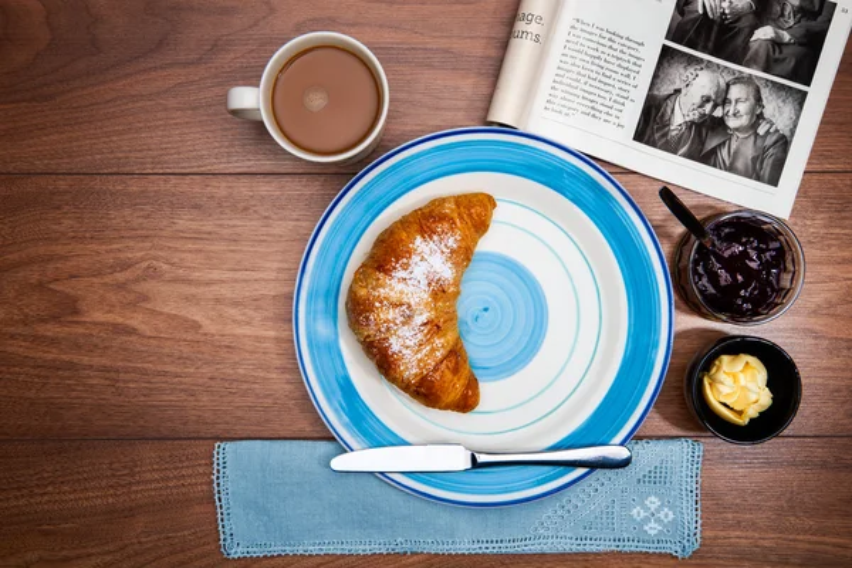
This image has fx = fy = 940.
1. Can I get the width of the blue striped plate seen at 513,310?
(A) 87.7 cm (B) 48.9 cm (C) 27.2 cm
(C)
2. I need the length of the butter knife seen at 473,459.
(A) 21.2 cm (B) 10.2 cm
(A)
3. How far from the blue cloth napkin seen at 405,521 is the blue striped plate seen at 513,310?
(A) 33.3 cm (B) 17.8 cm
(B)
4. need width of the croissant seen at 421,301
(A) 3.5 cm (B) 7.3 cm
(B)
